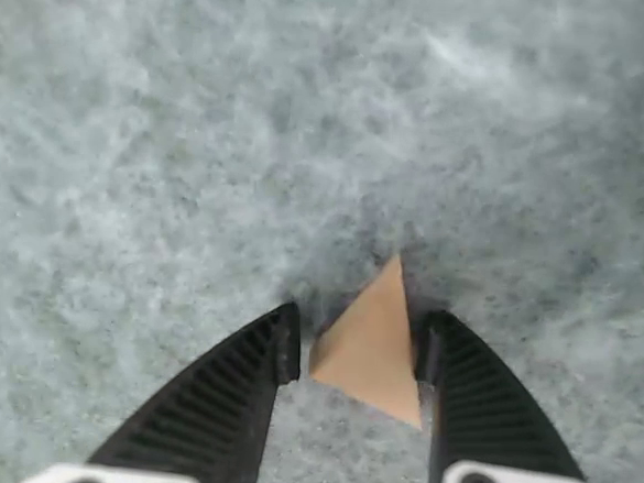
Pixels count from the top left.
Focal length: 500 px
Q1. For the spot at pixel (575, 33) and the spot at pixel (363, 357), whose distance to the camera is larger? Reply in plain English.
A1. It's the spot at pixel (363, 357).

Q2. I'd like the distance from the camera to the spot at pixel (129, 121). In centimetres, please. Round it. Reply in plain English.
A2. Maybe 10 centimeters.

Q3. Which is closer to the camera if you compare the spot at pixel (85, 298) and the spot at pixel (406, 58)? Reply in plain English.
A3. Going with the spot at pixel (406, 58).

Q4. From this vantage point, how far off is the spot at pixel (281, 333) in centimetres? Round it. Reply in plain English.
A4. Maybe 11 centimeters.

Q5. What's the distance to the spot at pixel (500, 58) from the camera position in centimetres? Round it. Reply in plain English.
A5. About 9 centimeters from the camera.

